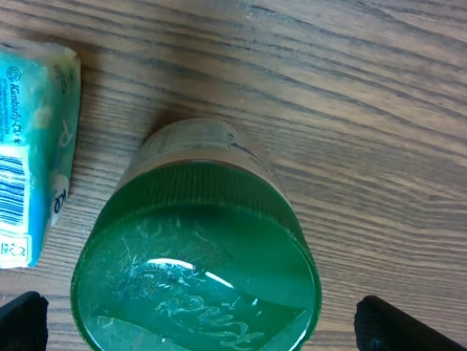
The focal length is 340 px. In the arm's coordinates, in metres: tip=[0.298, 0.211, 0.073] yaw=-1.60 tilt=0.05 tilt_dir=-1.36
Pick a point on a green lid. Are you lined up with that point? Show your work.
Green lid: pixel (196, 284)
Going straight down, the gripper lands at: (209, 312)
Gap right in the picture ≈ -0.003 m
Gap up in the picture ≈ 0.014 m
Picture right, in the arm's axes = (cos(yaw), sin(yaw)) = (cos(-1.60), sin(-1.60)) = (-0.029, -1.000)
Picture up, in the arm's axes = (-sin(yaw), cos(yaw)) = (1.000, -0.029)
Move = gap right × picture right + gap up × picture up = -0.003 × (-0.029, -1.000) + 0.014 × (1.000, -0.029) = (0.014, 0.003) m
Target = tip + move = (0.298, 0.211) + (0.014, 0.003) = (0.312, 0.214) m
Length of the move = √(0.014² + 0.003²) = 0.014 m
Lined up (within 0.02 m)? 0.014 < 0.02, so yes
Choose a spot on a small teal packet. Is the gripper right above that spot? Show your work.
Small teal packet: pixel (17, 74)
Going straight down, the gripper lands at: (209, 312)
Gap right in the picture ≈ -0.055 m
Gap up in the picture ≈ 0.060 m
Picture right, in the arm's axes = (cos(yaw), sin(yaw)) = (cos(-1.60), sin(-1.60)) = (-0.029, -1.000)
Picture up, in the arm's axes = (-sin(yaw), cos(yaw)) = (1.000, -0.029)
Move = gap right × picture right + gap up × picture up = -0.055 × (-0.029, -1.000) + 0.060 × (1.000, -0.029) = (0.062, 0.053) m
Target = tip + move = (0.298, 0.211) + (0.062, 0.053) = (0.360, 0.264) m
Length of the move = √(0.062² + 0.053²) = 0.082 m
Lined up (within 0.02 m)? 0.082 ≥ 0.02, so no
